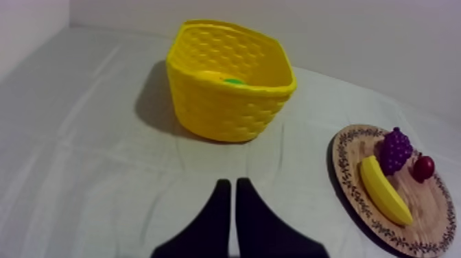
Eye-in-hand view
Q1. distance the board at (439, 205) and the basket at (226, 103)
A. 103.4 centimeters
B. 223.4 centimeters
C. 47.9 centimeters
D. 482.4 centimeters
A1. C

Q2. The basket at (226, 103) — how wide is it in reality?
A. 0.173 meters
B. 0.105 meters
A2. A

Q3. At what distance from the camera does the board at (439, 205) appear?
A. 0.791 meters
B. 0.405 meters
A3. B

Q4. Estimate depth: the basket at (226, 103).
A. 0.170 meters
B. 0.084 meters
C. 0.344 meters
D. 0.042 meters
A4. C

